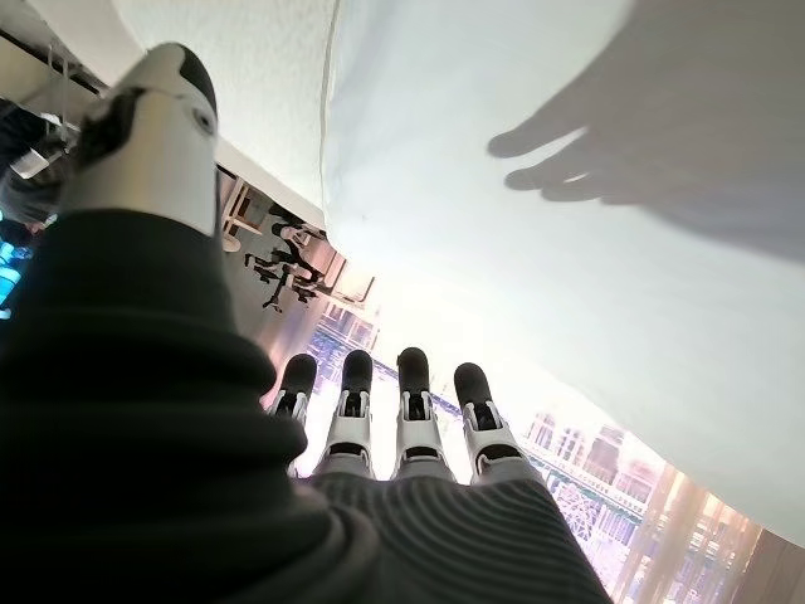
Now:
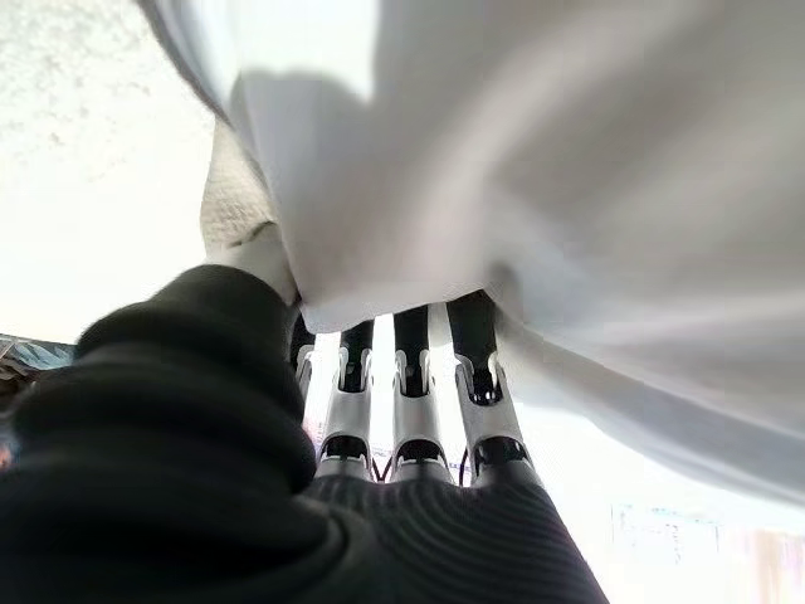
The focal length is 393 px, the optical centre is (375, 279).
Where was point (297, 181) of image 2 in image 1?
out of view
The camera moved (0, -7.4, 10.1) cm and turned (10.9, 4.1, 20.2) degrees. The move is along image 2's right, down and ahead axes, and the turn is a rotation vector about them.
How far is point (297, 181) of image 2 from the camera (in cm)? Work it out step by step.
In image 1: out of view, so can't triangulate
Depth by eye ≈ 9.1 cm
